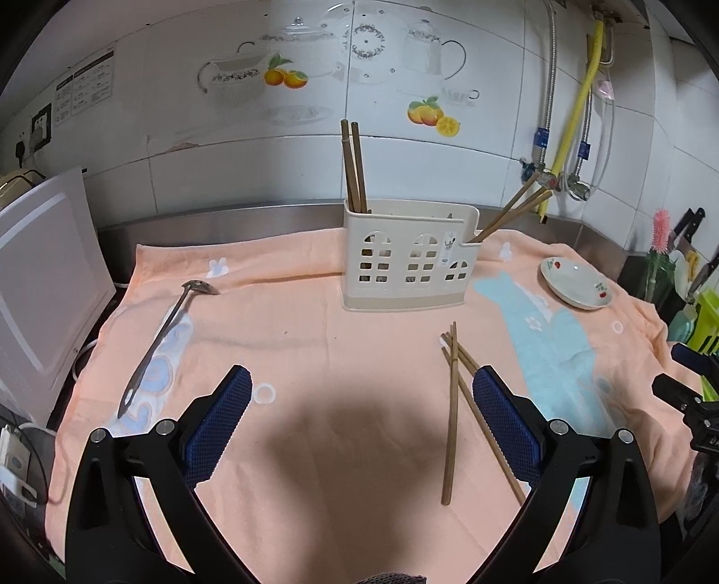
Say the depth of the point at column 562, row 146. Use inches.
16.4
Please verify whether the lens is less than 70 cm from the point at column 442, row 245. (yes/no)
yes
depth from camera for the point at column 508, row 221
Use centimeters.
32.1
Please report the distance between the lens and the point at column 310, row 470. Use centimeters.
20.2
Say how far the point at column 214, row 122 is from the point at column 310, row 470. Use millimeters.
464
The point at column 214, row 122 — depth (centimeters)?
32.0
